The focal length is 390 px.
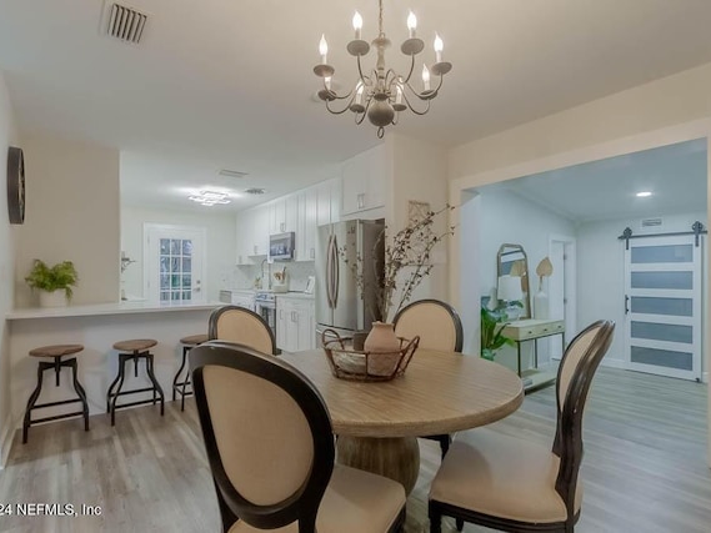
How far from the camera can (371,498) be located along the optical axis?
3.95ft

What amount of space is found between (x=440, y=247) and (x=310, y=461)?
10.00ft

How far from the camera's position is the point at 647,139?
8.21 ft

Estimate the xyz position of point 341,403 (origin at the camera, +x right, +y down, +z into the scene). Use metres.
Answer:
(-0.04, 0.45, 1.26)

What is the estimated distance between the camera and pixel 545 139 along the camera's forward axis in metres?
3.08

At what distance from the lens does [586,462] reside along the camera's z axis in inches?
96.0

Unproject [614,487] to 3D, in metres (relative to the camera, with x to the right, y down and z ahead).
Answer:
(1.45, 1.24, 2.13)

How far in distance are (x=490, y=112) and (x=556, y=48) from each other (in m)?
0.87

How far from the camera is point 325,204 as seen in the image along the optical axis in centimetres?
507

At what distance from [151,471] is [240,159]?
9.89 feet

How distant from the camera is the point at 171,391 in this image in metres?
3.59

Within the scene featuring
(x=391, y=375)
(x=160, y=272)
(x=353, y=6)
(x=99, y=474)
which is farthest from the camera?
(x=160, y=272)

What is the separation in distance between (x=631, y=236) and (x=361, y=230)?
399 centimetres

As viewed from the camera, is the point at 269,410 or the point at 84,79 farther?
the point at 84,79

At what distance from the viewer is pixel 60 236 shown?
12.1ft

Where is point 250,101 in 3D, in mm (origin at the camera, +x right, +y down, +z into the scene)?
(-758, -1195, 2813)

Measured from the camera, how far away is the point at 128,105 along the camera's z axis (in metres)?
2.89

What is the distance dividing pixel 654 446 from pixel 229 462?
301 cm

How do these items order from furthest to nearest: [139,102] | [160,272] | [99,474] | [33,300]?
[160,272], [33,300], [139,102], [99,474]

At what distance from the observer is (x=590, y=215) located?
543 centimetres

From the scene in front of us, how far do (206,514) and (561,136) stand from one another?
11.1 ft

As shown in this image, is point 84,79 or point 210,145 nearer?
point 84,79

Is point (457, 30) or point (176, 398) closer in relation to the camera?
point (457, 30)
